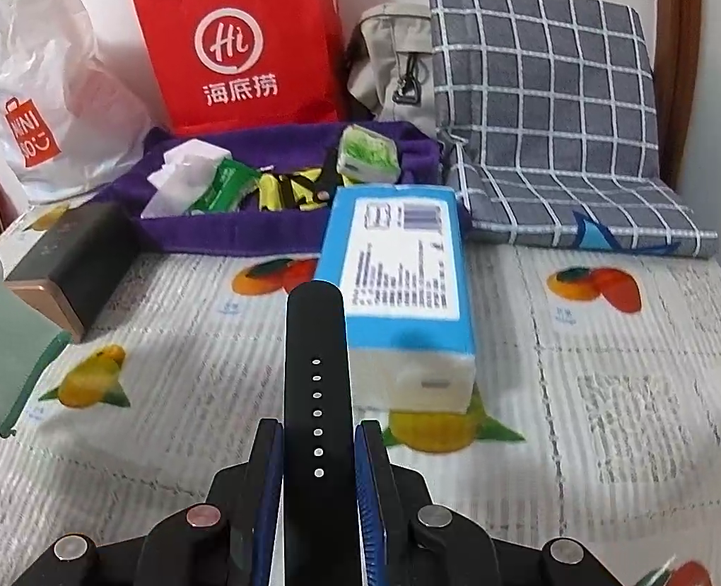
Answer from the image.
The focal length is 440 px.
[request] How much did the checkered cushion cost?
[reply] Can't tell from the photo.
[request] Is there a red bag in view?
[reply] Yes, a red bag stands at the back.
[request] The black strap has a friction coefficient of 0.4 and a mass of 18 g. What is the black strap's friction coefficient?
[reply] It's 0.4.
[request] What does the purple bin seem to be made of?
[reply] It seems to be made of soft fabric or felt.
[request] distance camera the black strap at (314, 464)
[reply] 10.9 cm.
